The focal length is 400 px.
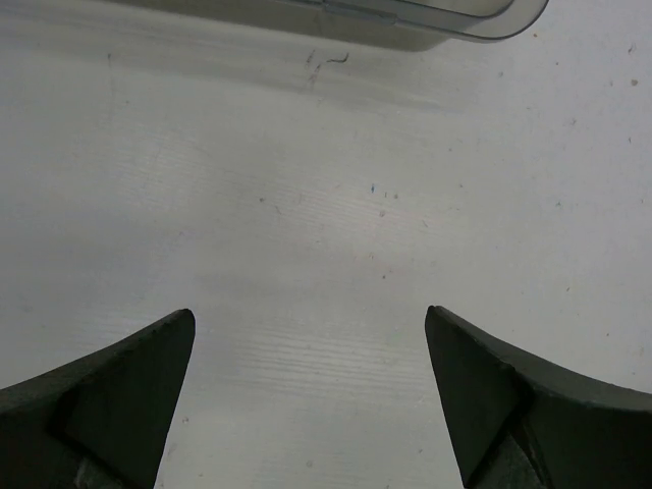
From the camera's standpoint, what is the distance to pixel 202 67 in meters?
0.249

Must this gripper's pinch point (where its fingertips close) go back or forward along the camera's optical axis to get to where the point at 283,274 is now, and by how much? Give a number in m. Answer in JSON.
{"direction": "forward", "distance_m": 0.121}

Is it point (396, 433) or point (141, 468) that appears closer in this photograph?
point (141, 468)

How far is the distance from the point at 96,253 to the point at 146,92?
10.3 centimetres

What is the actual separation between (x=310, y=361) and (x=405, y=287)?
0.283 feet

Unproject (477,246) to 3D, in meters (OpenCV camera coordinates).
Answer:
(0.110, -0.001, 0.302)

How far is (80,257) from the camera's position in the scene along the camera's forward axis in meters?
0.239

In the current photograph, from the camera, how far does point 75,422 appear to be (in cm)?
7.7

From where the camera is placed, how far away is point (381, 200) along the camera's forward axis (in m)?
0.282

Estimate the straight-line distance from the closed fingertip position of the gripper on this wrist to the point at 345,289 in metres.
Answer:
0.133

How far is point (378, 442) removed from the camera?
29.3cm

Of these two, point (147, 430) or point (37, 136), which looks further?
point (37, 136)

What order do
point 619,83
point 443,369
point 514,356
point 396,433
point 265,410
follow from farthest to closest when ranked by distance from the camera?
point 619,83
point 396,433
point 265,410
point 443,369
point 514,356

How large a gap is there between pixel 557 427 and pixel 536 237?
0.918ft

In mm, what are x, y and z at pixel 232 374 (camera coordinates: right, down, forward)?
(-67, 85, 265)

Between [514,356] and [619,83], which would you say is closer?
[514,356]

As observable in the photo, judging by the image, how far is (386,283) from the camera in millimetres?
287

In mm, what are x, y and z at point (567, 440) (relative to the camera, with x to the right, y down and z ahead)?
(38, 31, 63)

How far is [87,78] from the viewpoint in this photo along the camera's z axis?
234 millimetres

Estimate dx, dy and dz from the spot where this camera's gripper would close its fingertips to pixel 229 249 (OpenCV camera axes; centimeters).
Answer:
(-5.9, -2.4, 11.1)

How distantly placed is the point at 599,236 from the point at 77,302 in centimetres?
39.1

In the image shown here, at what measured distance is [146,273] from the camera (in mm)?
248

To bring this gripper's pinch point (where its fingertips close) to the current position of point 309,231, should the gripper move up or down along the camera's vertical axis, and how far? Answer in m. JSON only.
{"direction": "up", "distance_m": 0.035}

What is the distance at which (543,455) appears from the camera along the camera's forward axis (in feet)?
0.232

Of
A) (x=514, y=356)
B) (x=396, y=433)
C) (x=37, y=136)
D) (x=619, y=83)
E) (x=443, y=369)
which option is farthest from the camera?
(x=619, y=83)

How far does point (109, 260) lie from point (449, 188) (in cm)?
23.6

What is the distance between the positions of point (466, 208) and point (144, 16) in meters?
0.249
